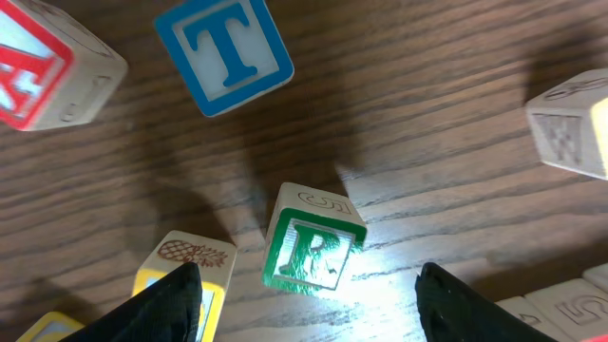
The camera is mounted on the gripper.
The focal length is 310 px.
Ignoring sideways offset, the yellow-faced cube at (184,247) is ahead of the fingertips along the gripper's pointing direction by 2.3 cm.
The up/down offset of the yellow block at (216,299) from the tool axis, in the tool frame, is 1.4 cm down.
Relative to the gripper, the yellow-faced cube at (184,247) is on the left.
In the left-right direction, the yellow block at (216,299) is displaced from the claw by 3.0 cm left.
